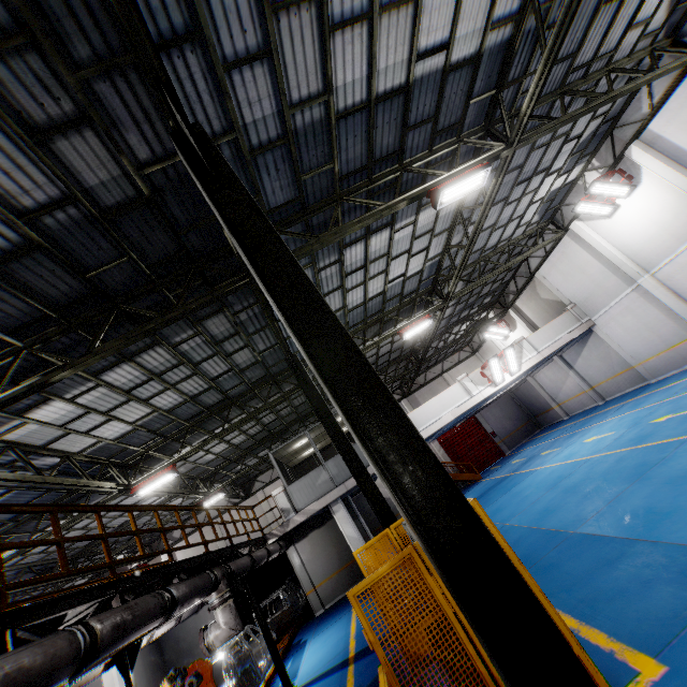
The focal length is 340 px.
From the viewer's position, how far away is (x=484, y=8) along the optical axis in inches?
269

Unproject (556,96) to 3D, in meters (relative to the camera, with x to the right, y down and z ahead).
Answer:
(6.17, -7.16, 9.95)

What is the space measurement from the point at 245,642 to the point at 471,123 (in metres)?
17.1

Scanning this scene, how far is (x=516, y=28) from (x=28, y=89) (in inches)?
361

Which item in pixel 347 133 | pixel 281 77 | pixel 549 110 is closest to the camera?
pixel 281 77

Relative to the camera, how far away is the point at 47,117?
15.3 ft

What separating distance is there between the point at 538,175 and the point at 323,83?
35.9 ft

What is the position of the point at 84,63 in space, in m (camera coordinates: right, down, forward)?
(-3.36, -3.62, 4.45)

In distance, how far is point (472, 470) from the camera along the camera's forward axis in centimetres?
2697

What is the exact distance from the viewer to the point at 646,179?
13305 millimetres

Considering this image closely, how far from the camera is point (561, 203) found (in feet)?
55.0

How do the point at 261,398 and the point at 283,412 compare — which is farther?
the point at 283,412

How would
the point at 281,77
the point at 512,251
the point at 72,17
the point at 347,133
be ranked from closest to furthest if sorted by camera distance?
the point at 72,17 < the point at 281,77 < the point at 347,133 < the point at 512,251

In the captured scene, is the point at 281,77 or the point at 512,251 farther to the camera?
the point at 512,251

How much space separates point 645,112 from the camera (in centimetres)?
1237

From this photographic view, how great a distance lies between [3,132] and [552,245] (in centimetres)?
2118

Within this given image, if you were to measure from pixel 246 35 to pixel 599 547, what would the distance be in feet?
34.9

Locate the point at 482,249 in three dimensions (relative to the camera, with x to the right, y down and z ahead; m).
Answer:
(6.58, -4.45, 16.27)

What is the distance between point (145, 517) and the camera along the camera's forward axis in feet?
67.4

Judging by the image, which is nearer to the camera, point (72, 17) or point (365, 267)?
point (72, 17)

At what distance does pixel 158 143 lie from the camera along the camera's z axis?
5.61 metres

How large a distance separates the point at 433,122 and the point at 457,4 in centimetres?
222

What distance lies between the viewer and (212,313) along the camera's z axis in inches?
373
